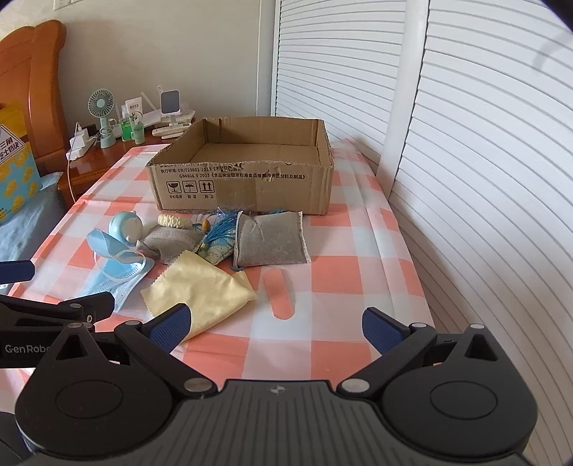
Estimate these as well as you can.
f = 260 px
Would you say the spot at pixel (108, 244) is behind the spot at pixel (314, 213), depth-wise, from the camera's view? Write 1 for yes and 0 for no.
0
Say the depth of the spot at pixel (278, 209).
Around 0.364 m.
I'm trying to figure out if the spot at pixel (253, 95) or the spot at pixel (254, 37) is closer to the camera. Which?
The spot at pixel (254, 37).
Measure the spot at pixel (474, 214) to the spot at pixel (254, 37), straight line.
Around 1.050 m.
